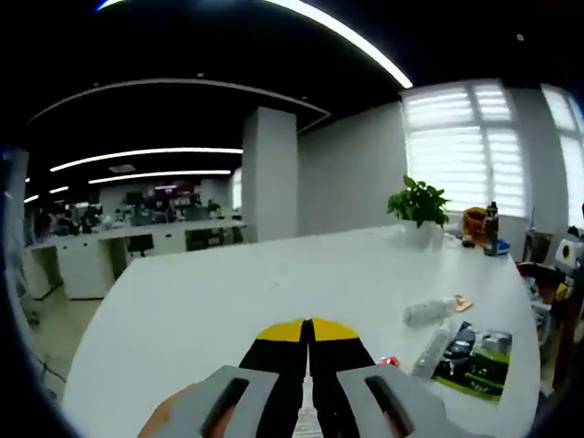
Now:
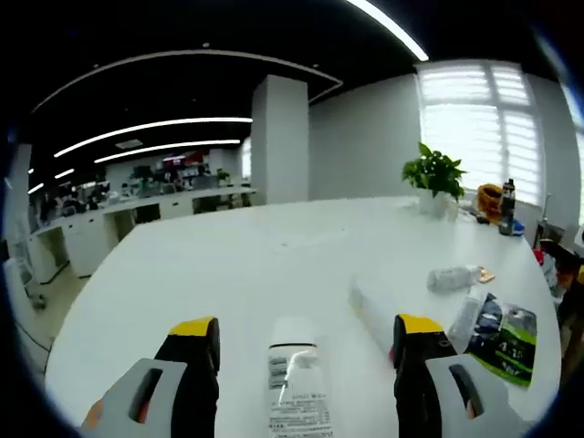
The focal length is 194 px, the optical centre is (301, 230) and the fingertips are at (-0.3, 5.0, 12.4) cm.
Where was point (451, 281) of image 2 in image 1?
[425, 315]
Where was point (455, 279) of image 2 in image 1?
[430, 313]
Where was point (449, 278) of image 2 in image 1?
[423, 313]
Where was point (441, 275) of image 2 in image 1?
[415, 310]
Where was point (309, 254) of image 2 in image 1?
[299, 294]
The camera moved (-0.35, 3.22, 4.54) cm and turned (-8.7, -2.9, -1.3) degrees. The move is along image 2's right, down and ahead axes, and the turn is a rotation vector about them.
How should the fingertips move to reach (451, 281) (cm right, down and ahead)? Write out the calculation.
Match in image 1: (425, 315)
Lens distortion: too large to triangulate
Estimated depth ≈ 22.2 cm
Right of the camera ≈ 22.7 cm
Down from the camera ≈ 7.7 cm
Offset = (right, down, depth) − fingertips = (22.7, 7.7, 22.2) − (-0.3, 5.0, 12.4) = (23.0, 2.7, 9.8) cm
Between the fingers? no
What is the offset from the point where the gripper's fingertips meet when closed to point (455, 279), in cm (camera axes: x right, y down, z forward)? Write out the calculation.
Match in image 1: (430, 313)
Lens distortion: too large to triangulate
Estimated depth ≈ 22.2 cm
Right of the camera ≈ 23.8 cm
Down from the camera ≈ 7.5 cm
Offset = (right, down, depth) − fingertips = (23.8, 7.5, 22.2) − (-0.3, 5.0, 12.4) = (24.1, 2.5, 9.8) cm
Between the fingers? no
